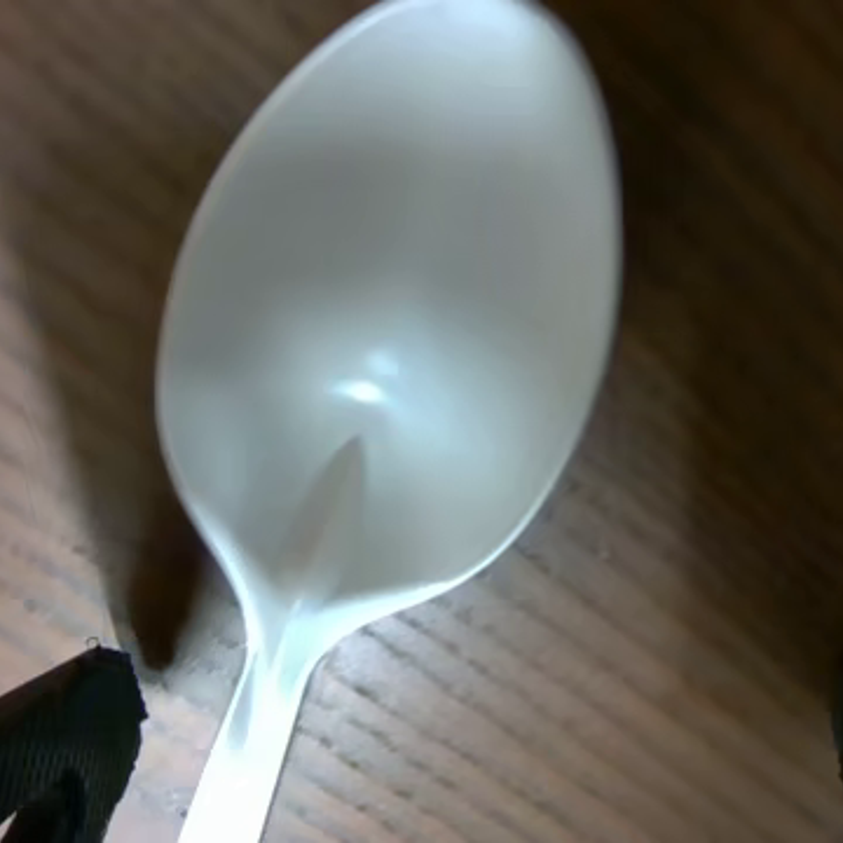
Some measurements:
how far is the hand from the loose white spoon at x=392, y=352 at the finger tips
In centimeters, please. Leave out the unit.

4.7

